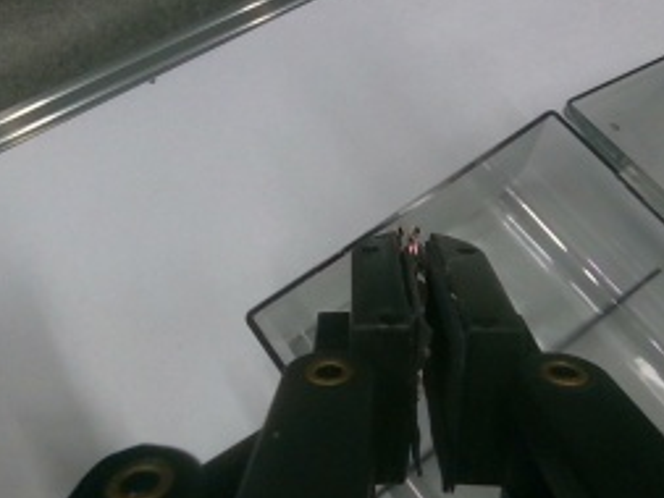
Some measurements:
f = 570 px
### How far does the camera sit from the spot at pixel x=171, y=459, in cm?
About 6.3 cm

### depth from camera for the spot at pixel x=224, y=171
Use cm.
About 24.0 cm

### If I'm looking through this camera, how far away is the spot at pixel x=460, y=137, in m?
About 0.240 m

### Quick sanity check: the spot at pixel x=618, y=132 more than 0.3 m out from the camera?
No

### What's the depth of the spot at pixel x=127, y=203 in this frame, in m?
About 0.236 m

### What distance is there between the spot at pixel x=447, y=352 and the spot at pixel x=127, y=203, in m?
About 0.187 m

